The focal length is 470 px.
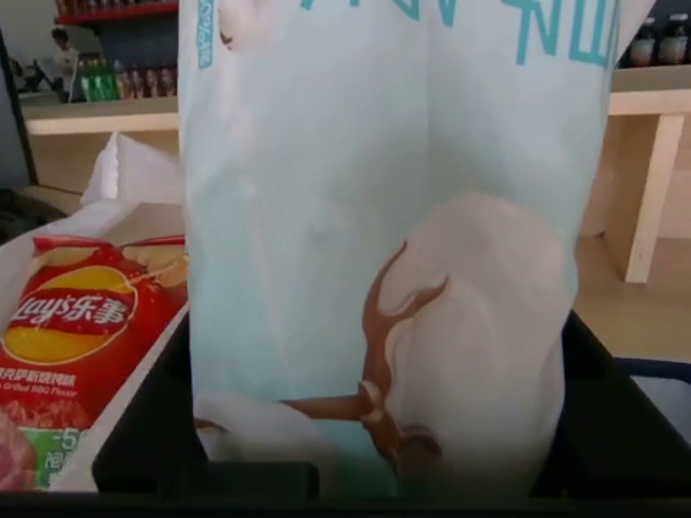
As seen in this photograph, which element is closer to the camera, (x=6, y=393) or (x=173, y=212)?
(x=6, y=393)

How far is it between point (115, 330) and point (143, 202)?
0.101 meters

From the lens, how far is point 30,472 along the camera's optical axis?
9.45 inches

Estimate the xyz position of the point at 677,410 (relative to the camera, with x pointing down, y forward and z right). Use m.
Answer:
(0.075, 0.236, 0.164)

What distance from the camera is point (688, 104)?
354 mm

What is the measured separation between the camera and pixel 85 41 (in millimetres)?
2004

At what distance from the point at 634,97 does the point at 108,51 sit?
7.224 ft

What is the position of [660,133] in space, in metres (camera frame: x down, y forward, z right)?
(-0.099, 0.374, 0.247)

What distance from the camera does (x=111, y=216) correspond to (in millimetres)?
368

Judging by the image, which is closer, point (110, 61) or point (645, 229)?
point (645, 229)

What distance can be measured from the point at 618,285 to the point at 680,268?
69 millimetres

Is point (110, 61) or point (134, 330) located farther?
point (110, 61)

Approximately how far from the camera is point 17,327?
27.3 centimetres

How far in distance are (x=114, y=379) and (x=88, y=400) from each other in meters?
0.018

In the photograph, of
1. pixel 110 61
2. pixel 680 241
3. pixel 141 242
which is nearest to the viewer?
pixel 141 242

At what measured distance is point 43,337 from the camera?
267mm

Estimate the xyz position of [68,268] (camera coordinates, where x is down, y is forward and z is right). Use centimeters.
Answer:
(0.6, 31.0, -18.4)

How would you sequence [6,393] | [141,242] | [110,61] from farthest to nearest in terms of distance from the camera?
[110,61], [141,242], [6,393]

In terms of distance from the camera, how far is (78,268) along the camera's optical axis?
0.308 metres

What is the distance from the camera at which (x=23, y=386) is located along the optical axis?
0.823ft

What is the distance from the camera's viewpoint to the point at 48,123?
0.572 meters

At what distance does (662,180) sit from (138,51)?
83.27 inches

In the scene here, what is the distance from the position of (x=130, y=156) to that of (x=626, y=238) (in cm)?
41.9
